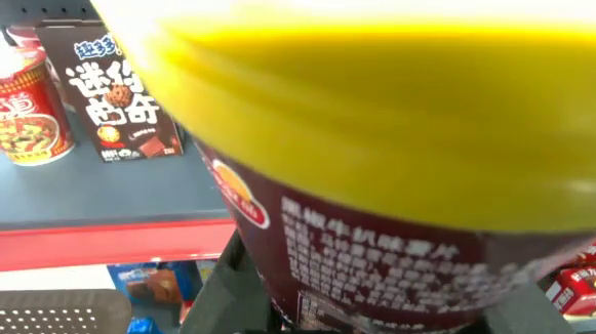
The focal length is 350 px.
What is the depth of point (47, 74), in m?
0.34
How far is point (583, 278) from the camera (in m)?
0.66
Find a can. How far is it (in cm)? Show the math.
Location: (35, 129)
Edge pixels: (36, 48), (36, 164)
Size in the image = 164 - 48 = 116 px
Physical size: about 11.8 cm
Distance = focal length * physical size / size in the image = 350 * 11.8 / 116 = 35.6 cm
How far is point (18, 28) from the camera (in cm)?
41.1
